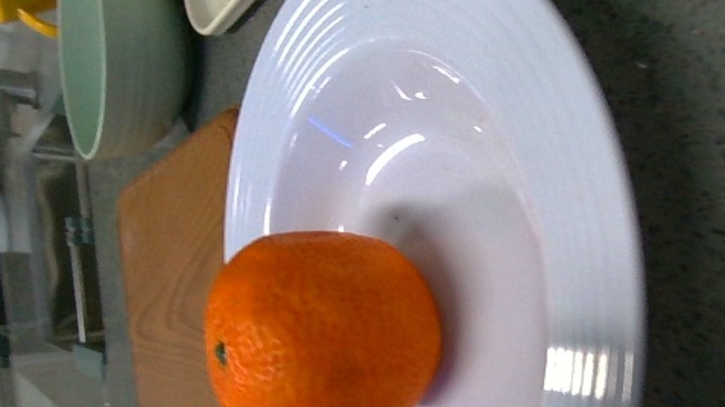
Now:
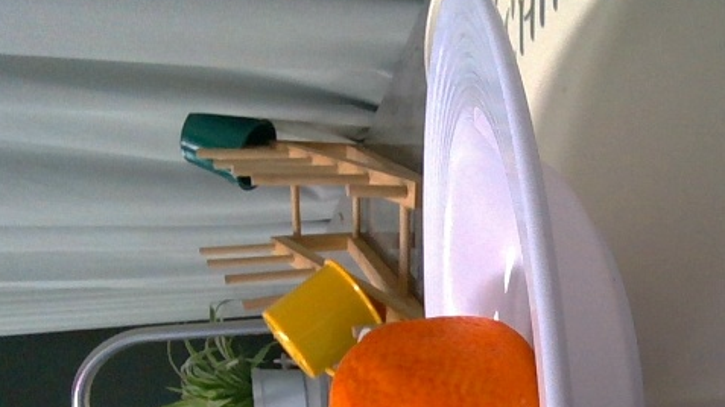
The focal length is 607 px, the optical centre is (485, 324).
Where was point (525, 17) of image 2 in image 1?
out of view
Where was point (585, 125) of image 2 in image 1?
out of view
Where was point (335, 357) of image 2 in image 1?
out of view
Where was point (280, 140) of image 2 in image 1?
out of view
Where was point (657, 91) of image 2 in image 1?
out of view
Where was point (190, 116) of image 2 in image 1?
out of view
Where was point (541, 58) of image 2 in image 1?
out of view
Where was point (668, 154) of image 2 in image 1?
out of view
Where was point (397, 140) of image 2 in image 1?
out of view
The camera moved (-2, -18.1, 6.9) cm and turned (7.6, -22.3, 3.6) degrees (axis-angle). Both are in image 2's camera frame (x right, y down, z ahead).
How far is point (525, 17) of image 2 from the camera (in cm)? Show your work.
Match in image 1: out of view, so can't triangulate
Depth by eye ~ 25.7 cm
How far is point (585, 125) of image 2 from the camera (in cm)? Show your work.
Match in image 1: out of view, so can't triangulate
Depth by eye ~ 21.8 cm
